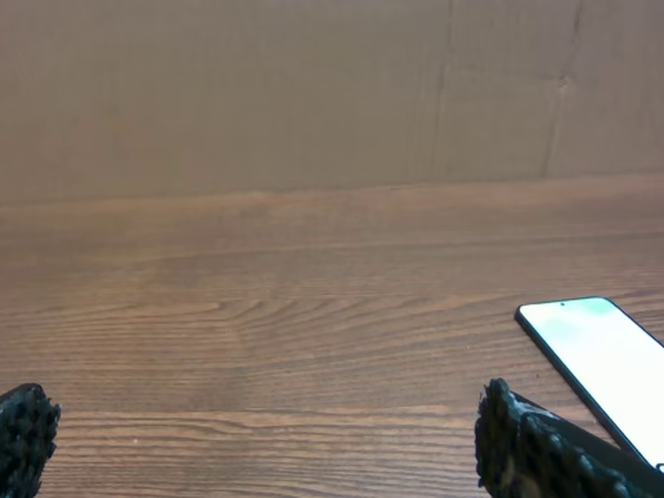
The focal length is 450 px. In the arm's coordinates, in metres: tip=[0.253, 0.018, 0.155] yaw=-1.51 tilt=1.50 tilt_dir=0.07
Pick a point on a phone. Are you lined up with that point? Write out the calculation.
Phone: at (643, 392)
Spot straight below the gripper: below the image
Offset right in the image ≈ 0.227 m
Offset up in the image ≈ 0.133 m
Image right, in the arm's axes = (cos(yaw), sin(yaw)) = (cos(-1.51), sin(-1.51)) = (0.061, -0.998)
Image up, in the arm's axes = (-sin(yaw), cos(yaw)) = (0.998, 0.061)
Move = offset right × image right + offset up × image up = 0.227 × (0.061, -0.998) + 0.133 × (0.998, 0.061) = (0.147, -0.218) m
Goal = tip + move = (0.253, 0.018) + (0.147, -0.218) = (0.400, -0.200) m
Distance to move = √(0.147² + (-0.218)²) = 0.263 m
Lined up (within 0.02 m)? 0.263 ≥ 0.02, so no
